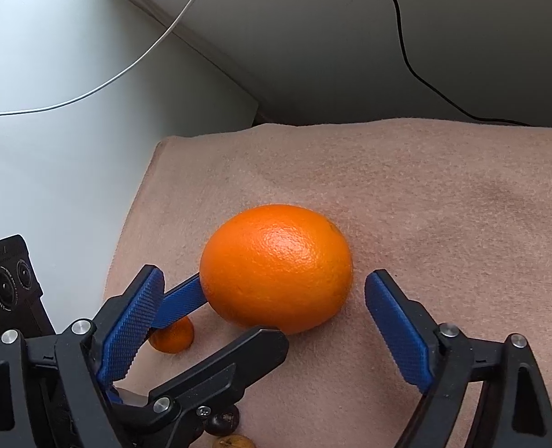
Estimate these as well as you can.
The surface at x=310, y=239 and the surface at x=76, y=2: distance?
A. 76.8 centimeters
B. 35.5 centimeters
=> B
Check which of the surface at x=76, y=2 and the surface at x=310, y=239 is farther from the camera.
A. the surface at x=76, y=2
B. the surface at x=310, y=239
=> A
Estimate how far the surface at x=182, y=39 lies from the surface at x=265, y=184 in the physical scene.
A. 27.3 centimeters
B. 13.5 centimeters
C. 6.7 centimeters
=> A
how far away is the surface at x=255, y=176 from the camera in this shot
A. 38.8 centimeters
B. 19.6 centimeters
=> B
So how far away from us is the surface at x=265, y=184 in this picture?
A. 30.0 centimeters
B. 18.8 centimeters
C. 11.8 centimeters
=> B
